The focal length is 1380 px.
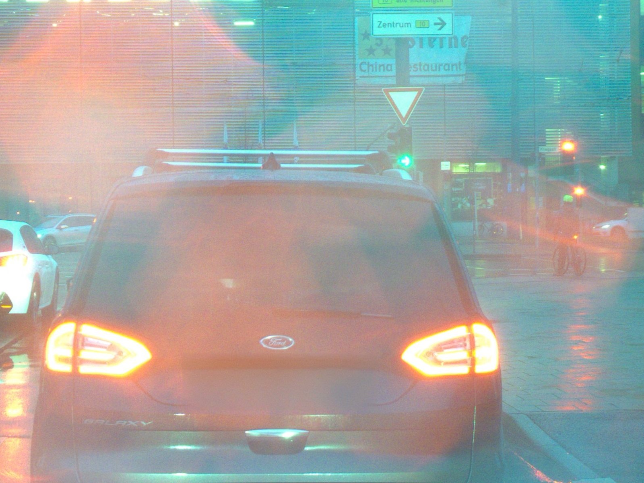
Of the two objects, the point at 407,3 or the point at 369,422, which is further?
the point at 407,3

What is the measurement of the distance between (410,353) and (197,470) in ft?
2.71

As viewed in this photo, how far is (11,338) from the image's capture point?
58.3 ft

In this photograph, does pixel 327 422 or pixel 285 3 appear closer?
pixel 327 422

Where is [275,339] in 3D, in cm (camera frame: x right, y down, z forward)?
(-16, 34, 474)

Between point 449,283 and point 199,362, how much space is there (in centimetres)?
92

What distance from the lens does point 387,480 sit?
475cm

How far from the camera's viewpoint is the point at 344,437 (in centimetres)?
472

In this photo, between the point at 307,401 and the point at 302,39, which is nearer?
the point at 307,401

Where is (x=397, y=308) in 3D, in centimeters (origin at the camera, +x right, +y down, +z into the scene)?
(26, 23, 473)

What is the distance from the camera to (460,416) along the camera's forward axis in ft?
15.7

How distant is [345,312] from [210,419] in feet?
1.93

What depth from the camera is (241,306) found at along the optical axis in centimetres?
476

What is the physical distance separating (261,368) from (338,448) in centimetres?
38

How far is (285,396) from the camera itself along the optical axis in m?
4.72

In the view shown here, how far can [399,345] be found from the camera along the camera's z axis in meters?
4.81

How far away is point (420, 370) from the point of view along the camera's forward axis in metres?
4.83

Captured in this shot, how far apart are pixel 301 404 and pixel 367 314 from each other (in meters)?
0.39

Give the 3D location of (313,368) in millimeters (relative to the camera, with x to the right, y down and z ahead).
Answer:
(-29, 435, 4737)

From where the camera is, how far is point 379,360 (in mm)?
4767

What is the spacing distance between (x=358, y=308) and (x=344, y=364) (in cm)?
21
